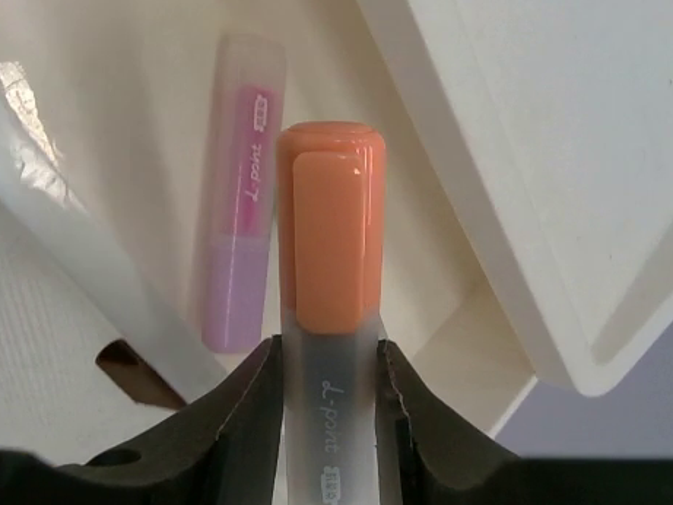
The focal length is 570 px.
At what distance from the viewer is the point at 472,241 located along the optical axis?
208 mm

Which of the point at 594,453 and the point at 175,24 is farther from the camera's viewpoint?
the point at 594,453

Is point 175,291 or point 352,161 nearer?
point 352,161

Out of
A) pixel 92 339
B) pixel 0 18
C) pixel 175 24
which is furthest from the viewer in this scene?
pixel 92 339

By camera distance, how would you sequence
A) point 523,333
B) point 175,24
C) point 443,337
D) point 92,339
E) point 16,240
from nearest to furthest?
point 175,24 < point 523,333 < point 443,337 < point 16,240 < point 92,339

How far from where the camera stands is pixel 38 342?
340 mm

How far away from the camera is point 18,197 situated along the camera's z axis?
0.417 ft

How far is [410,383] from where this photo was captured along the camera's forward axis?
0.350ft

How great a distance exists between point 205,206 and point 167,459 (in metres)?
0.154

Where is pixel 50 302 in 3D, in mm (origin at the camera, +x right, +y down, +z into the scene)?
(-169, 30, 341)

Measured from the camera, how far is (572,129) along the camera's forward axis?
22.3cm

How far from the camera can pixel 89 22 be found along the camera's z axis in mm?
188

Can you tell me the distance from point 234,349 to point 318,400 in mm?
95

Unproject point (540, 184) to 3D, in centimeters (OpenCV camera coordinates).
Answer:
(7.8, -2.6, 21.6)

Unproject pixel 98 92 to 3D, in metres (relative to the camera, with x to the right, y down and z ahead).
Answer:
(-0.078, -0.052, 0.192)

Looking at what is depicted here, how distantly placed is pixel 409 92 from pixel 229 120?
71mm

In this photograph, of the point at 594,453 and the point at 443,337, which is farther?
the point at 594,453

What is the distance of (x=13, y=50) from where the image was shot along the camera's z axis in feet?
0.586

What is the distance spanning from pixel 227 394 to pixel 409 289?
19.8 cm

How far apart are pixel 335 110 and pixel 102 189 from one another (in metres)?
0.099

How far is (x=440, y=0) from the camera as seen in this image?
162 millimetres

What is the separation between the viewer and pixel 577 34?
217 millimetres

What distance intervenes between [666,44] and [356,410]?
9.16 inches
